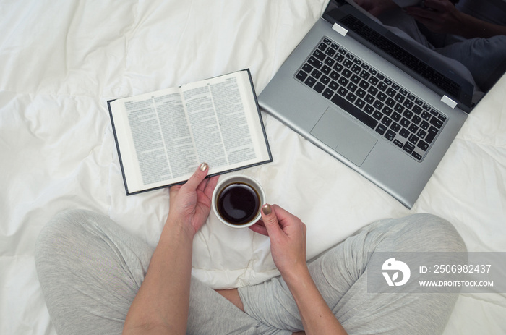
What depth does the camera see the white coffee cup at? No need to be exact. around 74 cm
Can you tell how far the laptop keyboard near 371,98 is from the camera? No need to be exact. around 81 cm
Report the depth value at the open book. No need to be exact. around 79 cm
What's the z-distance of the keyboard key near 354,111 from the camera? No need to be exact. around 80 cm
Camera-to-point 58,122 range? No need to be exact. around 79 cm
